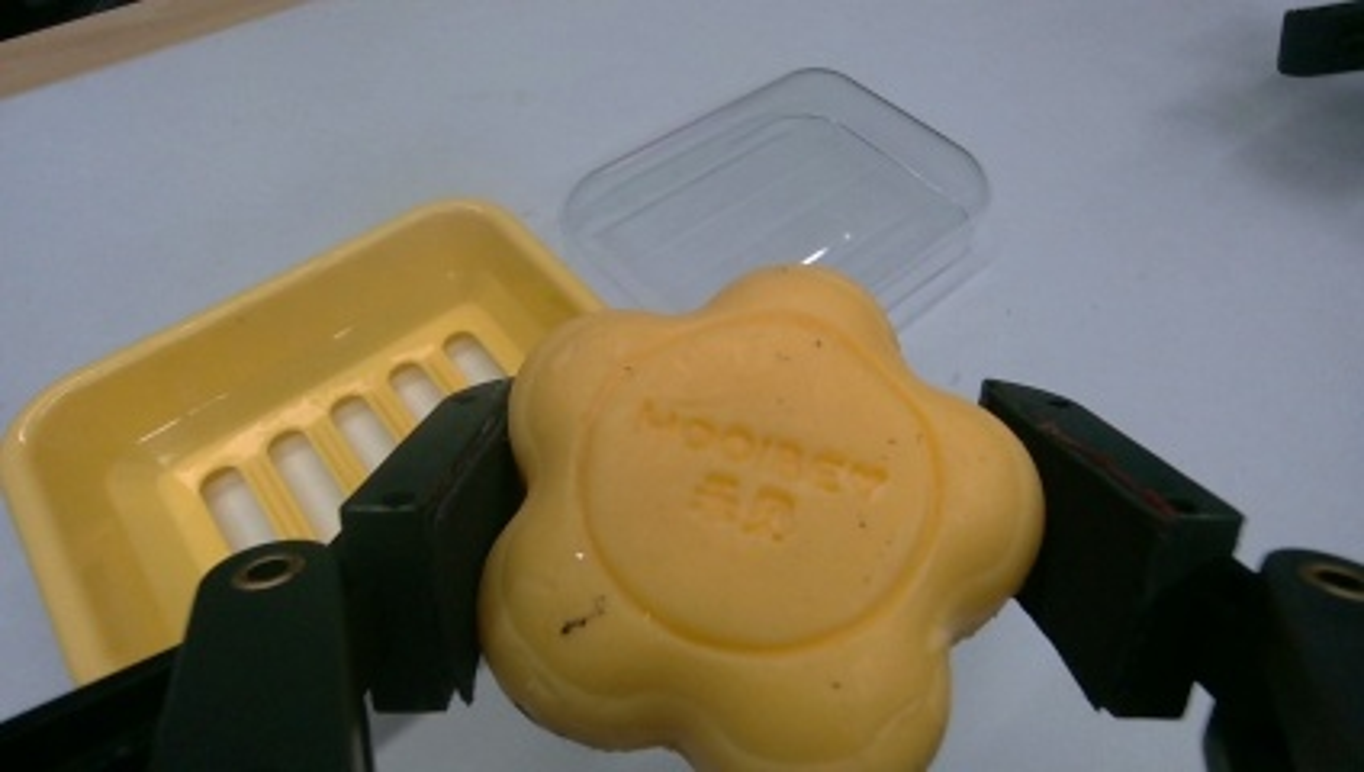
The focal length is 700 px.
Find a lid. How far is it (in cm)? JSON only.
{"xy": [809, 178], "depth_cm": 26.2}
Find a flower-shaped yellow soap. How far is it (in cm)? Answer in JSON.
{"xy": [773, 532], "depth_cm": 6.0}
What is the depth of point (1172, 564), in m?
0.07
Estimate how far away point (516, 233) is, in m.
0.19
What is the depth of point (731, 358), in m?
0.07
